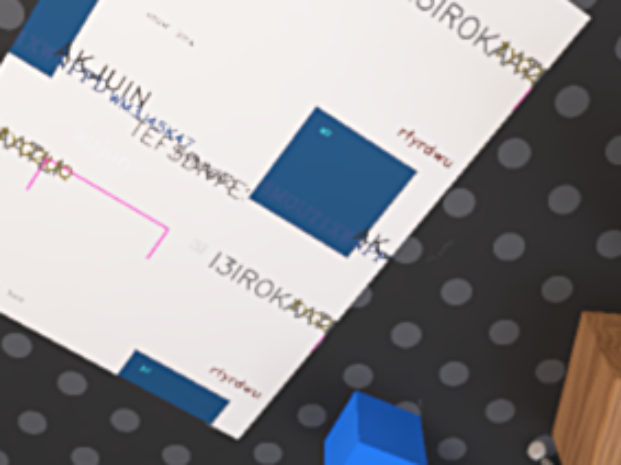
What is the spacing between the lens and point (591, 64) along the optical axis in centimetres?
39.9

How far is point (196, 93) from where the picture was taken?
40.9 cm

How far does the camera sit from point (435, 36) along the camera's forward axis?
0.393 m

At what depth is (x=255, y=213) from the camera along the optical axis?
1.443ft
